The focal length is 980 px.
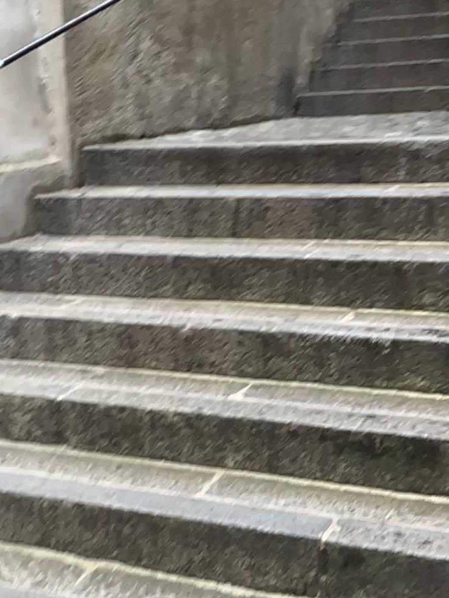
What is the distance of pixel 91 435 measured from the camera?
2.81 m

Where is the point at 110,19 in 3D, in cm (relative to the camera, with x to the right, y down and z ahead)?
(-49, -120, 418)

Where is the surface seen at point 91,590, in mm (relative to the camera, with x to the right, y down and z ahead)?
(-316, 697, 2308)

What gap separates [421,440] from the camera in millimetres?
2438

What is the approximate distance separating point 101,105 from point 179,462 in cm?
207

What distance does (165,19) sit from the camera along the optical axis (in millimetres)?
4601

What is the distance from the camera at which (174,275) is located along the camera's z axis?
3.33 m

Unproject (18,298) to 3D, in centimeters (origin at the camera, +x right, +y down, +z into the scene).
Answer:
(-69, 0, 323)

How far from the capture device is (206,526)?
2.34 metres

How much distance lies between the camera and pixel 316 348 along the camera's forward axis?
9.54 ft

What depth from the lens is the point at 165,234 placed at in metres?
3.53

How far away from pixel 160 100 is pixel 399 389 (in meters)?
2.41

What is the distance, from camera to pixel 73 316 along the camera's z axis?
311cm

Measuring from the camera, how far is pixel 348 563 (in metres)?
2.22
